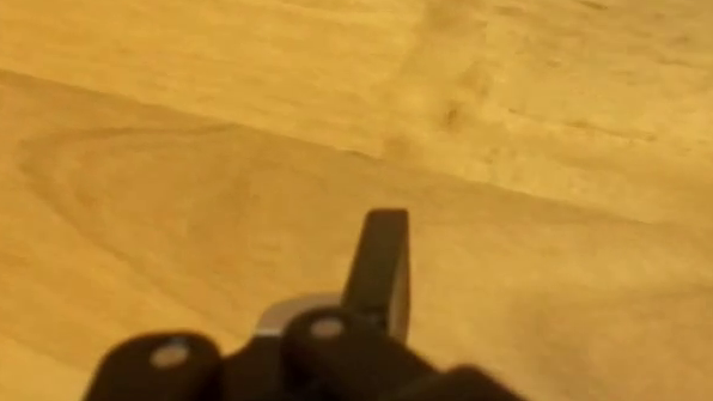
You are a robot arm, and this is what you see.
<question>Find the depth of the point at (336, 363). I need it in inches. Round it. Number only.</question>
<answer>4</answer>
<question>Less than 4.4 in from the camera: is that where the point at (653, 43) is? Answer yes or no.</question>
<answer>no</answer>
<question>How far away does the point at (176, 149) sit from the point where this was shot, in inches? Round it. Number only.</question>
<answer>9</answer>
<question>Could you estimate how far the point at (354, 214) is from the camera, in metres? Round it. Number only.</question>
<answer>0.21</answer>
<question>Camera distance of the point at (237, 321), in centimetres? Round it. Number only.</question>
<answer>23</answer>
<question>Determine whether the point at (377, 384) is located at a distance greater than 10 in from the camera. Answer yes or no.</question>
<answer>no</answer>
